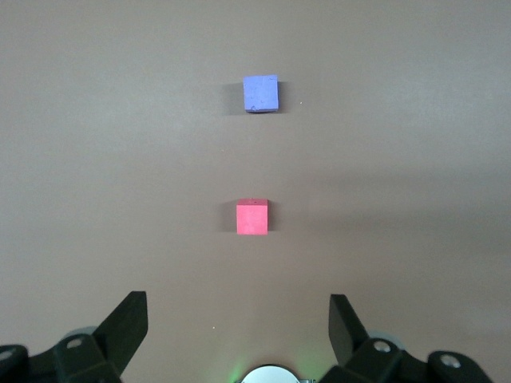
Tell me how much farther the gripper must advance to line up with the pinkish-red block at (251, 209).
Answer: 43.8 cm
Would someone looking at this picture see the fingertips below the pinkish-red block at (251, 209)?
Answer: yes
